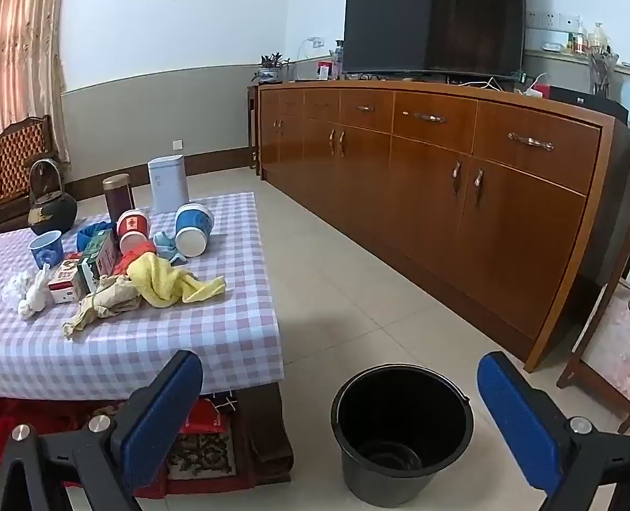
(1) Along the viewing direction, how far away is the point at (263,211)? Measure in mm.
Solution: approx. 1972 mm
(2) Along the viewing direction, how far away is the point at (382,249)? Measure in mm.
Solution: approx. 1412 mm
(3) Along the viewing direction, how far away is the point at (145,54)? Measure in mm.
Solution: approx. 2140 mm
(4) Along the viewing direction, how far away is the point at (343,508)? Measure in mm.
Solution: approx. 526 mm
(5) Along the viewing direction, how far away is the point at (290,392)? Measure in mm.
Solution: approx. 818 mm
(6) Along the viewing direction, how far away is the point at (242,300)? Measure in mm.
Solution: approx. 421 mm
